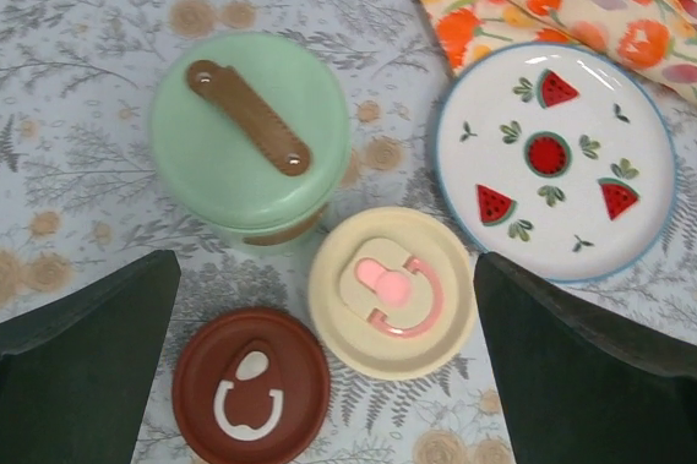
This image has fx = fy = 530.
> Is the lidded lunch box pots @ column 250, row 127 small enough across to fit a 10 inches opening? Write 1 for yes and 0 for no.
1
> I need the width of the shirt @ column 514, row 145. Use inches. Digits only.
Shirt not visible
